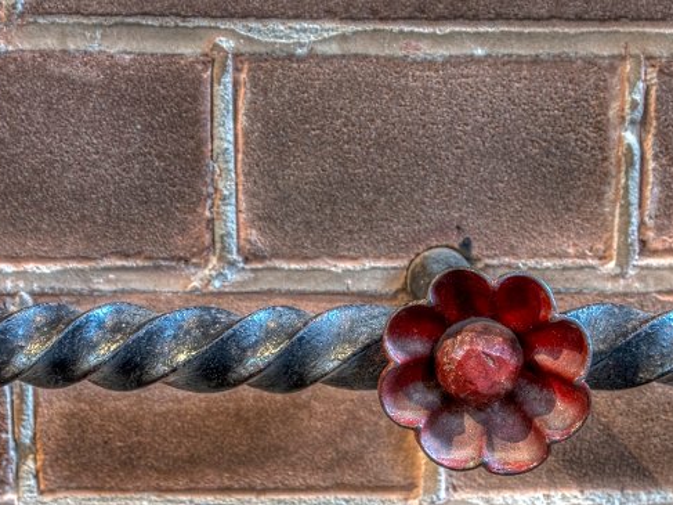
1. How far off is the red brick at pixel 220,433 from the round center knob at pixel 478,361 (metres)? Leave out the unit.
0.124
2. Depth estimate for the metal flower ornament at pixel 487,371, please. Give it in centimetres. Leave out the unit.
26.8
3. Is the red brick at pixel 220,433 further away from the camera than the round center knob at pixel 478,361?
Yep.
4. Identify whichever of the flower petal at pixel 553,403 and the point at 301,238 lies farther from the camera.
point at 301,238
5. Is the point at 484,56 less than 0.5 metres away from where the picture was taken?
Yep.
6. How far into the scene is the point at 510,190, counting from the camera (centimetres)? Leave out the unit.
35.6
